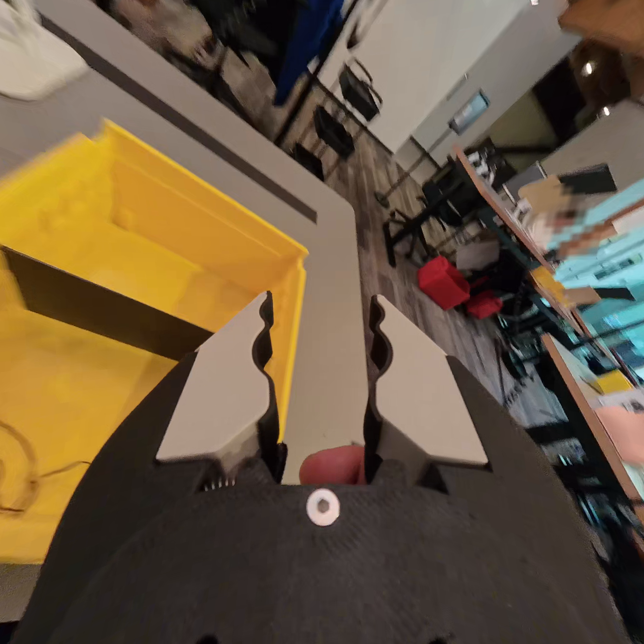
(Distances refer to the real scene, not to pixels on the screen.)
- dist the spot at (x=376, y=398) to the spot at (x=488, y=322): 401 centimeters
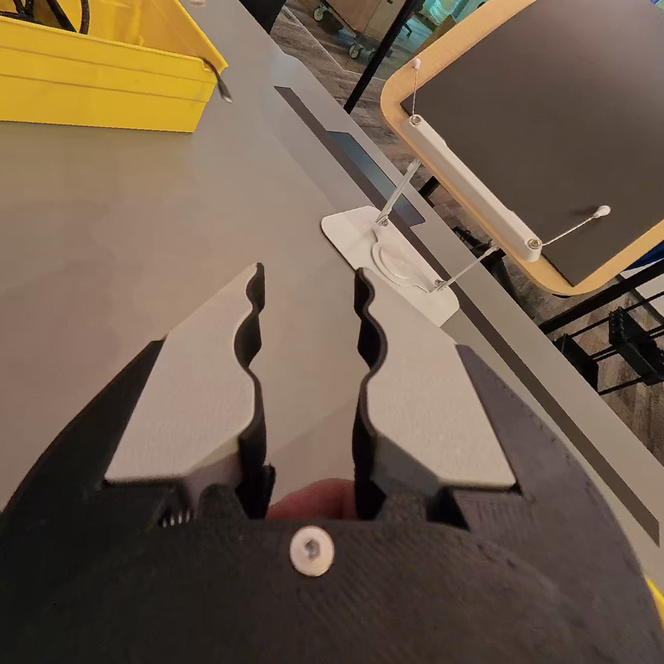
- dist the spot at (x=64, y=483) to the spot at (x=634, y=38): 67 centimeters
